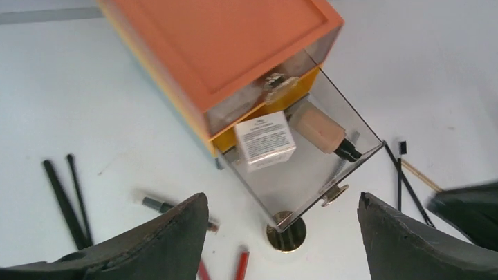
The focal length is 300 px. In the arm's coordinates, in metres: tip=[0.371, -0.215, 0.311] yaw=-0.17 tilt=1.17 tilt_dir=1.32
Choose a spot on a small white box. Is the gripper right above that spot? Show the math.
Small white box: at (266, 146)
Spot straight below the gripper: (249, 232)
Offset right in the picture: about 0.008 m
Offset up in the picture: about 0.084 m
Picture right, in the arm's axes = (cos(yaw), sin(yaw)) = (cos(-0.17), sin(-0.17)) = (0.986, -0.169)
Picture up, in the arm's axes = (-sin(yaw), cos(yaw)) = (0.169, 0.986)
Move = offset right * picture right + offset up * picture up = 0.008 * (0.986, -0.169) + 0.084 * (0.169, 0.986) = (0.022, 0.081) m
Target = tip + move = (0.371, -0.215) + (0.022, 0.081) = (0.393, -0.134) m
Distance to move = sqrt(0.022^2 + 0.081^2) = 0.084 m
Lined up (within 0.02 m)? 0.084 >= 0.02, so no
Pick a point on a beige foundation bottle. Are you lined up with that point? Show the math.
Beige foundation bottle: at (315, 126)
Spot straight below the gripper: (249, 232)
Offset right in the picture: about 0.072 m
Offset up in the picture: about 0.123 m
Picture right, in the arm's axes = (cos(yaw), sin(yaw)) = (cos(-0.17), sin(-0.17)) = (0.986, -0.169)
Picture up, in the arm's axes = (-sin(yaw), cos(yaw)) = (0.169, 0.986)
Move = offset right * picture right + offset up * picture up = 0.072 * (0.986, -0.169) + 0.123 * (0.169, 0.986) = (0.092, 0.109) m
Target = tip + move = (0.371, -0.215) + (0.092, 0.109) = (0.463, -0.106) m
Distance to move = sqrt(0.092^2 + 0.109^2) = 0.143 m
Lined up (within 0.02 m)? 0.143 >= 0.02, so no
